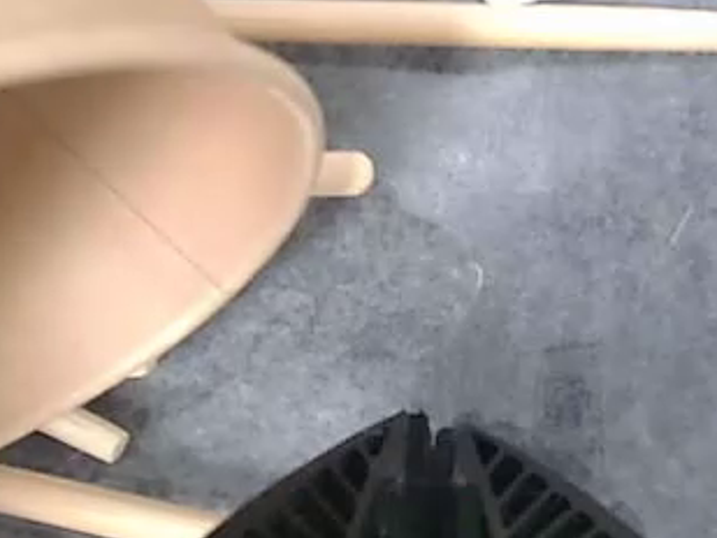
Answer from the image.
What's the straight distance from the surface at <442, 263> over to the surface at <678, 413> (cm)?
3.7
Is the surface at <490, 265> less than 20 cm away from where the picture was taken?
yes
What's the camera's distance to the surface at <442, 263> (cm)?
14.0
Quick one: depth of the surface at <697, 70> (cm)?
13.7
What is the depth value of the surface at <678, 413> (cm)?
13.2
